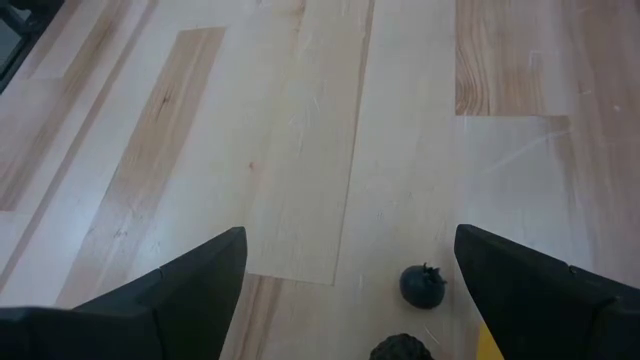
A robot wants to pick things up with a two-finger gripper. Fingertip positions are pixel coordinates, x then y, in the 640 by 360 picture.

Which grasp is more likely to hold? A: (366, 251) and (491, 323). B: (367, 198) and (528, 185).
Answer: A

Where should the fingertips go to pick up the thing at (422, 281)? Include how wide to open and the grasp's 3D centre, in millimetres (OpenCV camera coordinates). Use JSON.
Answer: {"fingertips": [[373, 266], [475, 311]], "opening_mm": 38, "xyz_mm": [37, 38, 118]}

